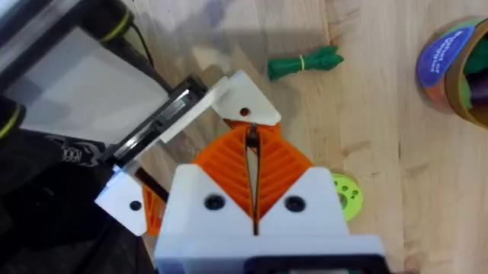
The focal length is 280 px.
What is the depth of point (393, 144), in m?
0.431
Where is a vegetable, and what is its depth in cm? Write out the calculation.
Location: (305, 62)
Edge pixels: (268, 68), (340, 55)
Size in pixels = √((340 - 268)² + (68 - 55)²) = 73 px
True size ≈ 9.3 cm
Depth = focal length × true size / size in pixels = 280 × 9.3 / 73 = 35.7 cm
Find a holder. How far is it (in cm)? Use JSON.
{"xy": [169, 114], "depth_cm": 21.2}
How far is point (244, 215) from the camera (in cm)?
13.4
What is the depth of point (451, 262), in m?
0.503
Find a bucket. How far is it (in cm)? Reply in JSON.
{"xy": [457, 65], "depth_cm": 30.9}
